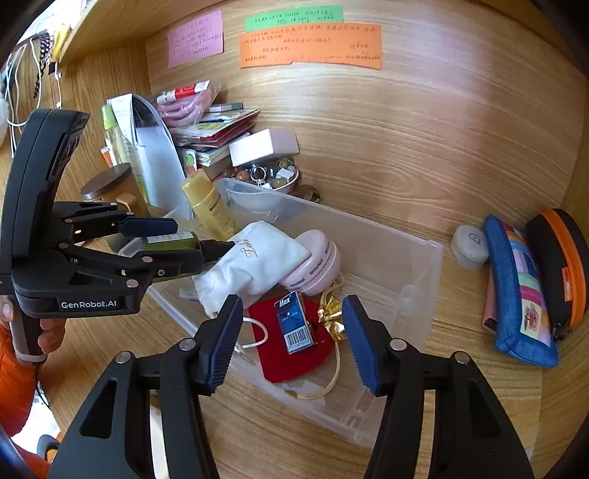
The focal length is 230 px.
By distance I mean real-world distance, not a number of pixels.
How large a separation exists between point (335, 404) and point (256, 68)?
1.367ft

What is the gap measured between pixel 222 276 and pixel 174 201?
0.23 metres

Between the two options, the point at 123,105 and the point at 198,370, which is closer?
the point at 198,370

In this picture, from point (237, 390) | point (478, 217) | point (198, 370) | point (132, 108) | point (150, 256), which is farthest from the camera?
point (478, 217)

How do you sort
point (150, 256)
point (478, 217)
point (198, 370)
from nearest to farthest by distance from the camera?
1. point (198, 370)
2. point (150, 256)
3. point (478, 217)

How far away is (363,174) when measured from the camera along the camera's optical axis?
0.30 metres

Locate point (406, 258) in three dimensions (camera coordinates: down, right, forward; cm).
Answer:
(1.3, 10.7, 19.2)

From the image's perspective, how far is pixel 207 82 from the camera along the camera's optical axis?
0.27m

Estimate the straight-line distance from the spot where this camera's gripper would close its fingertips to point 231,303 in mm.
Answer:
40

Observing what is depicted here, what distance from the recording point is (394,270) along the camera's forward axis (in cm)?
20.8

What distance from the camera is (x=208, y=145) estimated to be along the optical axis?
265 mm

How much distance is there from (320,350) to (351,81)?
0.30 metres

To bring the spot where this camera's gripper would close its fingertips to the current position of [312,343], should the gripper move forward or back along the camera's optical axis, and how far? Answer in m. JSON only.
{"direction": "forward", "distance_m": 0.031}

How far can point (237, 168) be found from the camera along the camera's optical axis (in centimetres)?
31.1

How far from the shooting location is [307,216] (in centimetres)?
22.8

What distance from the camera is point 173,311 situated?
13.3 centimetres

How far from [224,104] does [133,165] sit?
21.0 centimetres

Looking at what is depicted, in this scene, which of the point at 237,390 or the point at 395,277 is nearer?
the point at 237,390

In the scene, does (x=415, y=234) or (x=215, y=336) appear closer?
(x=215, y=336)

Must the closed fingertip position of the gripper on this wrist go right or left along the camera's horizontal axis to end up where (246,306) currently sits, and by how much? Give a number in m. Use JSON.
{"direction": "left", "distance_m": 0.040}

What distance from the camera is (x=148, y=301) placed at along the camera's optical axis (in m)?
0.22

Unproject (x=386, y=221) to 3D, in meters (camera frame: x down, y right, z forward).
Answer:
(-0.036, 0.142, 0.318)

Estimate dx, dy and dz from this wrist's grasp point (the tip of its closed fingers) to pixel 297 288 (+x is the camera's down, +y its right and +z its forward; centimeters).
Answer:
(0.1, 0.4, 6.5)

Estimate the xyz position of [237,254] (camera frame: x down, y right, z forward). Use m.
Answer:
(0.007, -0.044, 0.186)

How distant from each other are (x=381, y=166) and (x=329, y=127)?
91mm

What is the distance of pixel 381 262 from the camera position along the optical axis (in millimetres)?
212

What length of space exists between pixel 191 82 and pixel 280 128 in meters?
0.21
